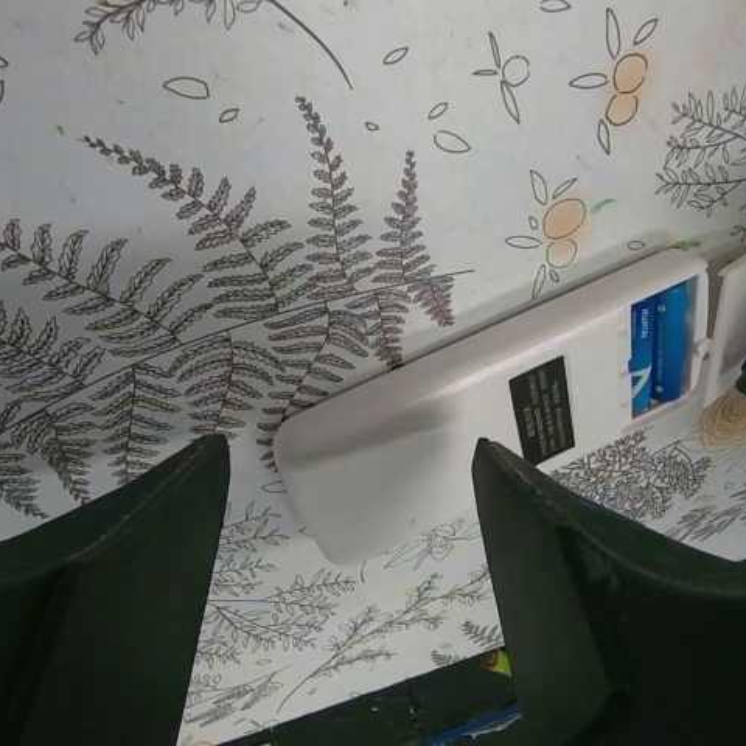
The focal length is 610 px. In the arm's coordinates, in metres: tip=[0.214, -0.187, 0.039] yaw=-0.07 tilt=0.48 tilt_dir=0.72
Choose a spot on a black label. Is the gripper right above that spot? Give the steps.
Black label: at (540, 392)
Where the gripper would land: (340, 435)
Error right in the image: about 0.057 m
Error up in the image: about 0.003 m
Image right, in the arm's axes = (cos(yaw), sin(yaw)) = (cos(-0.07), sin(-0.07)) = (0.998, -0.070)
Image up, in the arm's axes = (-sin(yaw), cos(yaw)) = (0.070, 0.998)
Move = error right * image right + error up * image up = 0.057 * (0.998, -0.070) + 0.003 * (0.070, 0.998) = (0.057, -0.001) m
Target = tip + move = (0.214, -0.187) + (0.057, -0.001) = (0.271, -0.188) m
Distance to move = sqrt(0.057^2 + (-0.001)^2) = 0.057 m
Lined up (within 0.02 m)? 0.057 >= 0.02, so no
